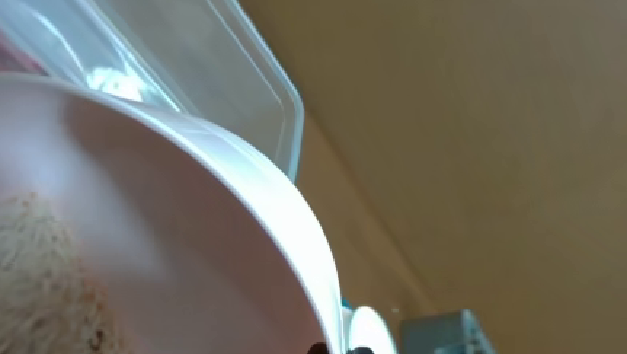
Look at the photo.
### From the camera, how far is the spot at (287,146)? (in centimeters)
36.8 centimeters.

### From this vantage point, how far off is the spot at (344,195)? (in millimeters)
701 millimeters.

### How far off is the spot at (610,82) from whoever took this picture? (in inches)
23.8 inches.

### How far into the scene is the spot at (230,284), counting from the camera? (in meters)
0.129 meters.

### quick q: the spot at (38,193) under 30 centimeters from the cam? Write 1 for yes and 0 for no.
1

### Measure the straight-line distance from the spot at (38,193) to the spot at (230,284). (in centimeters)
5.7 centimeters.

